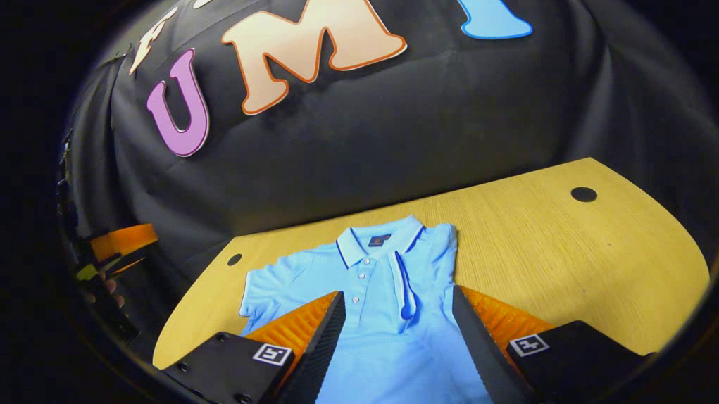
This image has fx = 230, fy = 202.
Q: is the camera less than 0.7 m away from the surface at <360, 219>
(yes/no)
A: Yes
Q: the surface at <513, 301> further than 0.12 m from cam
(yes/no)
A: Yes
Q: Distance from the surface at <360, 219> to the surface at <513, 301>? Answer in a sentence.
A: The distance separating the surface at <513, 301> and the surface at <360, 219> is roughly 0.363 m.
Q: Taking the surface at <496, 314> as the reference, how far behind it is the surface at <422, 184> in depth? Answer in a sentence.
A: Subtracting the depth of the surface at <496, 314> from that of the surface at <422, 184> gives 0.374 m.
